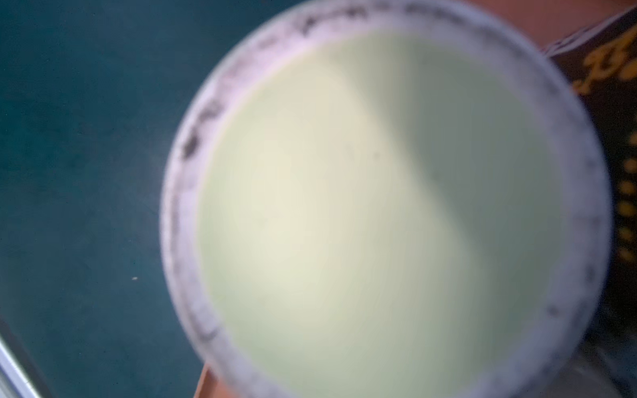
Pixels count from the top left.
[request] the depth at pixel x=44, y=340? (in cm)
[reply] 21.2 cm.
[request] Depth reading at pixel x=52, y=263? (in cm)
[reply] 20.0 cm.
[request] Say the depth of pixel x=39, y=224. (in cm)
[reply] 19.5 cm.
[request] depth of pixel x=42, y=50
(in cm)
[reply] 17.2 cm.
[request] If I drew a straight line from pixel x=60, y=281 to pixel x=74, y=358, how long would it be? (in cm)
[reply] 5.1 cm.
